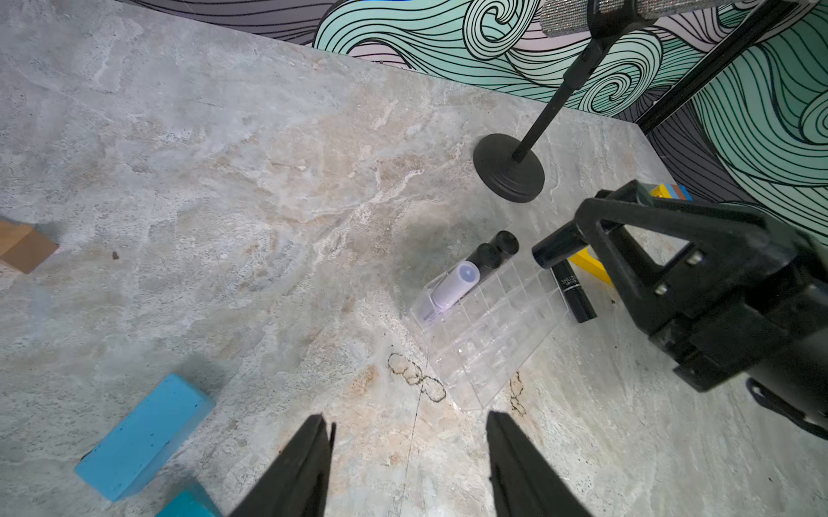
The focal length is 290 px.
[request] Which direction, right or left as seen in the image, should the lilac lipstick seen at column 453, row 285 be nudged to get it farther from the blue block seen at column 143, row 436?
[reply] right
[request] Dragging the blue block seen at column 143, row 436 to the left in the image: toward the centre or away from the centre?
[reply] away from the centre
